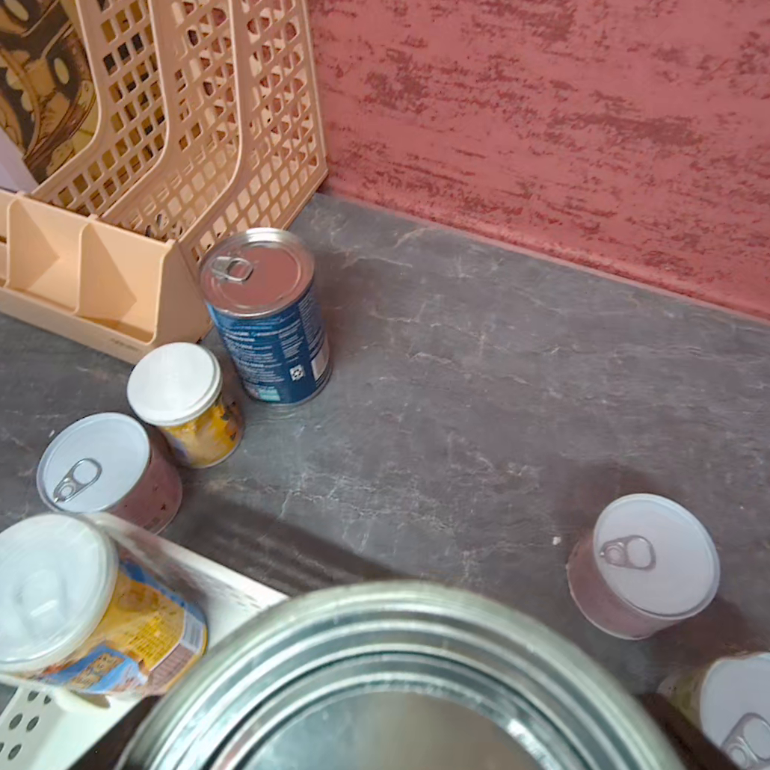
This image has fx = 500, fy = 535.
| the wide metal can near x=258, y=272_width | 76 mm |
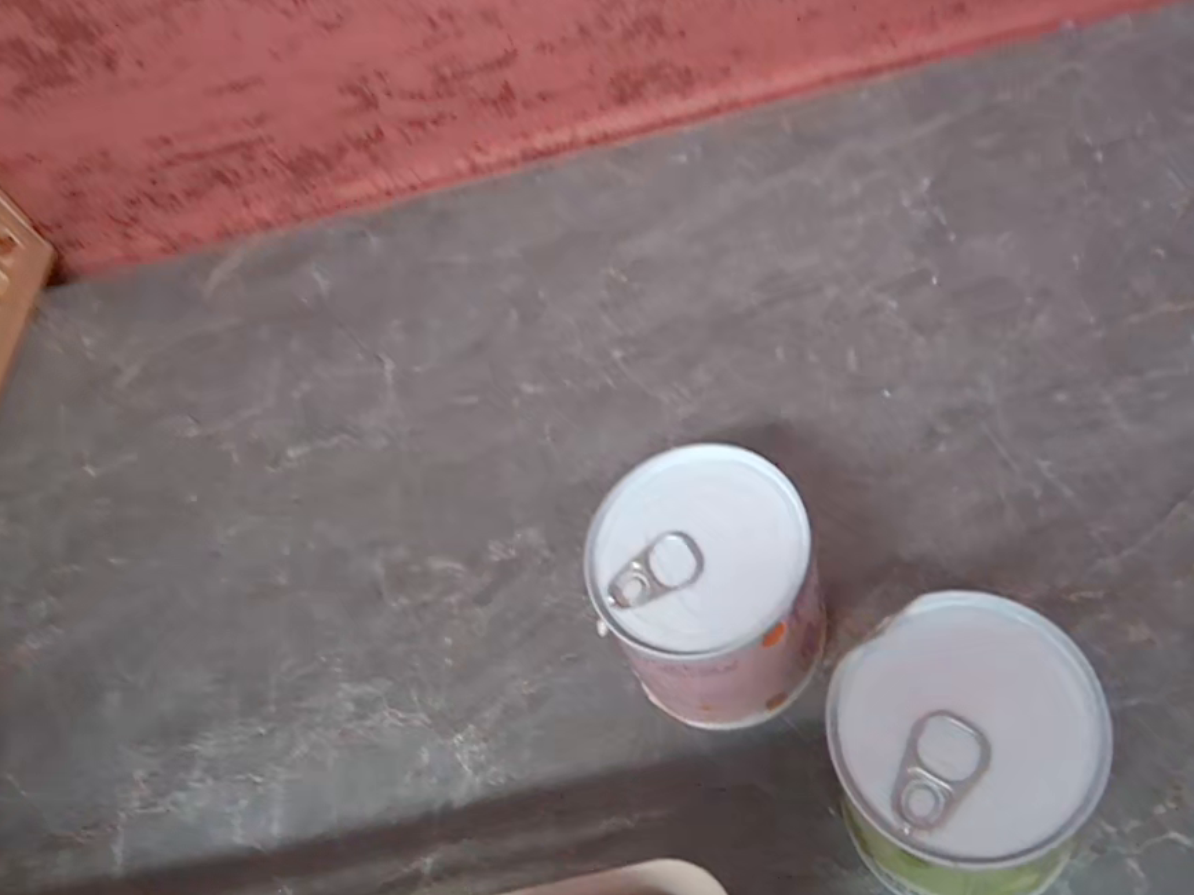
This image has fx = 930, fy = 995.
| the pull-tab can near x=701, y=541_width | 74 mm |
